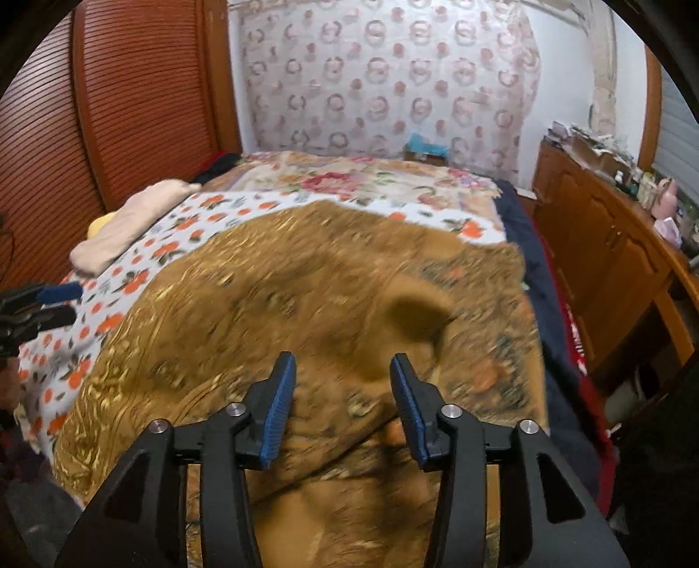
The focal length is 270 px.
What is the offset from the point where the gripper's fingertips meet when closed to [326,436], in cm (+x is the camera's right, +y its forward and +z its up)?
(-1.0, 0.1, -4.3)

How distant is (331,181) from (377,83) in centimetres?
112.2

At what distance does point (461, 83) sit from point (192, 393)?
2.14 m

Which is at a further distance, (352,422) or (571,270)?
(571,270)

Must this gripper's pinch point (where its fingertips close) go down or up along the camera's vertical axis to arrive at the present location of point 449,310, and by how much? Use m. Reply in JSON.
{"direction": "up", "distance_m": 0.023}

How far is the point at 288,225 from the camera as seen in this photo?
0.26 m

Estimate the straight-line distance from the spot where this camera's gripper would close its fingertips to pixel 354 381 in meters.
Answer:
0.04

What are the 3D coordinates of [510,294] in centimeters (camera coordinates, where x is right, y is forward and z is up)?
(14.2, 19.6, -0.4)

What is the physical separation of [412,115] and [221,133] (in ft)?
4.34

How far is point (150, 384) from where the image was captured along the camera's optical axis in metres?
0.13

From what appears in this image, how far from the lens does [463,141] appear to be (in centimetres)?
161.5

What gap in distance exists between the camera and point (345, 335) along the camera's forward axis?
0.17 meters

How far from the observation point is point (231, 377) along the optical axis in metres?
0.16

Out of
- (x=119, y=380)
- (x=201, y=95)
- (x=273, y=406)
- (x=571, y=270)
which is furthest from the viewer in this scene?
(x=571, y=270)

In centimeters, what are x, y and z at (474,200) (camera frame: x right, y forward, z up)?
(55.3, 99.0, 37.7)

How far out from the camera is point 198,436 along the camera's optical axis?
0.213 ft

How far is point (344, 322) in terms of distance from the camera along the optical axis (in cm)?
16.7

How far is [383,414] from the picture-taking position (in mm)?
135

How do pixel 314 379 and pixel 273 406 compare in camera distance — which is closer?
pixel 273 406

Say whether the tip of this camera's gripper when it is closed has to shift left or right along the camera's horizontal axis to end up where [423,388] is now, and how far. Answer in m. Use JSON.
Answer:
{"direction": "right", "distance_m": 0.028}

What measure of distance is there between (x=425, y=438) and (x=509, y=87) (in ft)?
7.09

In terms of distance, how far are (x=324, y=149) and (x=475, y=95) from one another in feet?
4.16

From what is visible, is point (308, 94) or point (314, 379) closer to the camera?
point (314, 379)

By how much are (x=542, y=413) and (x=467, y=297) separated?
11.7cm

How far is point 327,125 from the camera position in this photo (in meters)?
1.84

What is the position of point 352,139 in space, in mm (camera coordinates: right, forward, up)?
(77, 1873, 1176)

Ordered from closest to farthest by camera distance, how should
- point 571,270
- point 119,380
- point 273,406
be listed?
1. point 273,406
2. point 119,380
3. point 571,270
